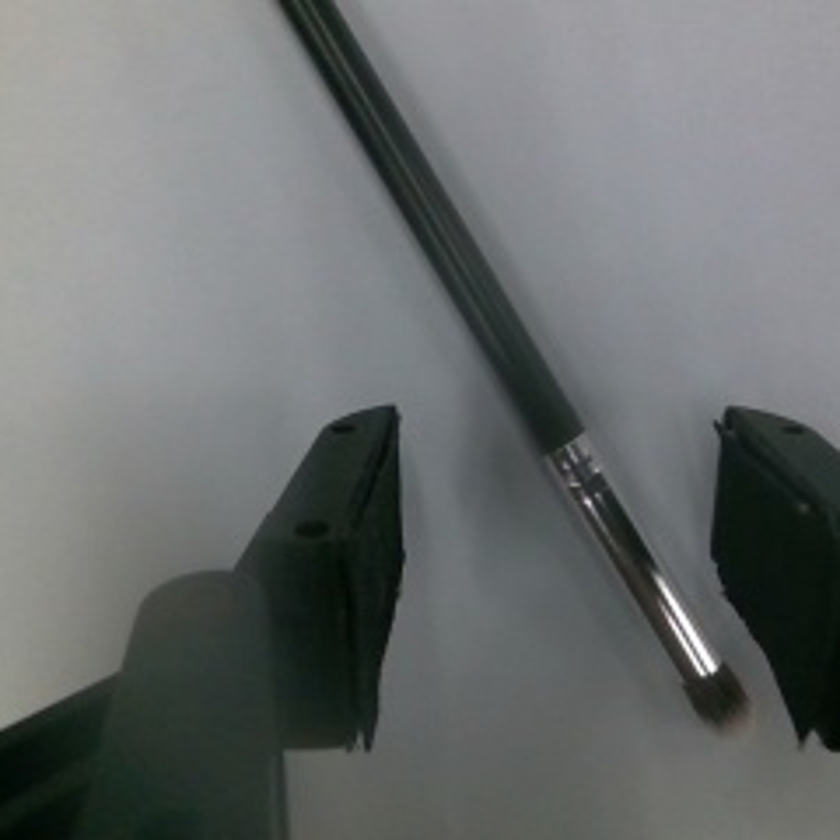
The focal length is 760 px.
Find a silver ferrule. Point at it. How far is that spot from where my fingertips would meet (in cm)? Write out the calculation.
Where the fingertips would meet: at (552, 462), depth ≈ 11.2 cm
Silver ferrule: at (572, 463), depth ≈ 11.6 cm
Forward = object depth - fingertip depth = 11.6 - 11.2 = 0.4 cm
Right of the fingertips ≈ 0.3 cm
Down from the fingertips ≈ 0.0 cm
Straight-line distance = √(forward² + right² + down²) = √(0.4² + 0.3² + 0.0²) = 0.5 cm
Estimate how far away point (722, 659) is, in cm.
11.8
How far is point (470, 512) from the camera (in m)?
0.122
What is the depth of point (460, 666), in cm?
12.6
